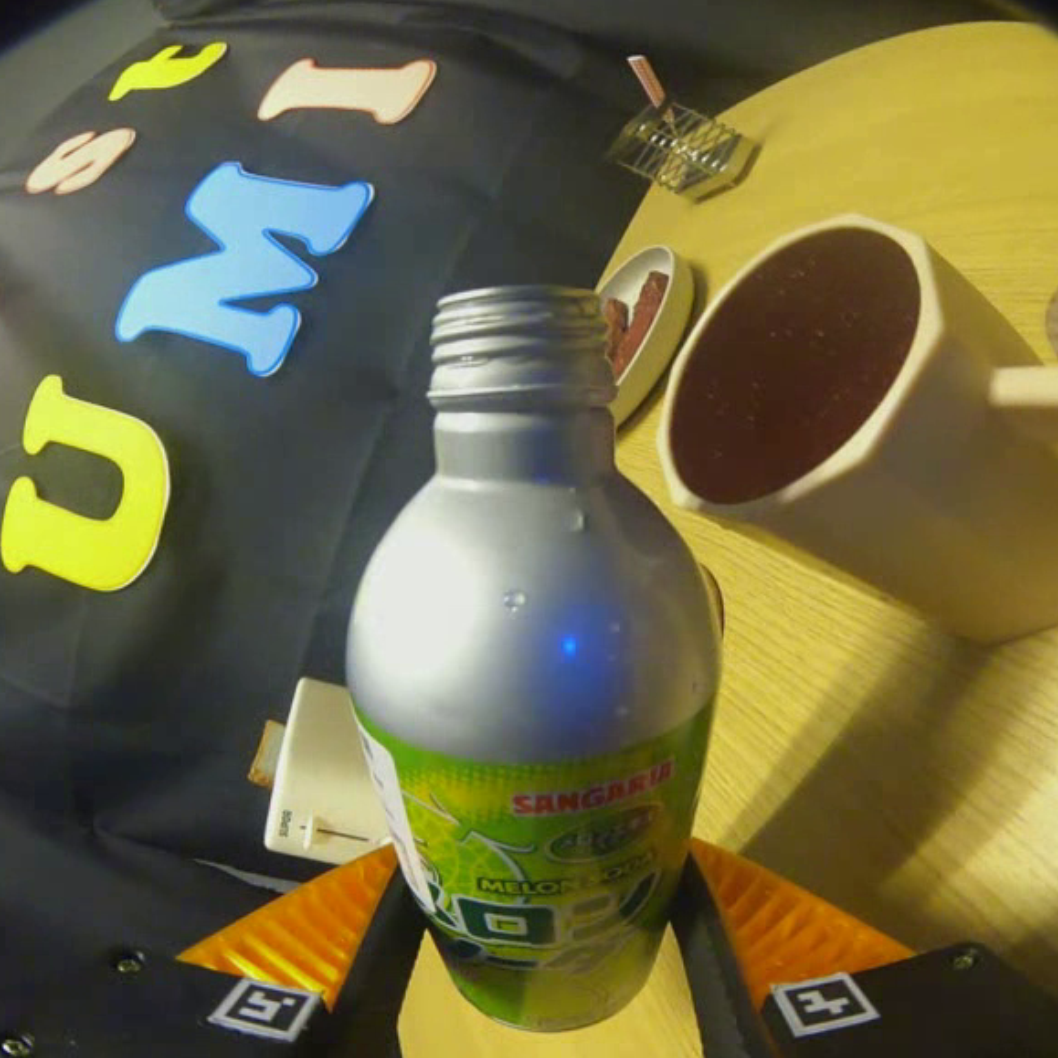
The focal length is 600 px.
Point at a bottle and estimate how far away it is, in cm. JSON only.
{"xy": [536, 629], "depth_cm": 7.7}
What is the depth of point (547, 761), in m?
0.079
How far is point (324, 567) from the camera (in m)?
0.767
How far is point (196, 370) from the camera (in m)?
0.653
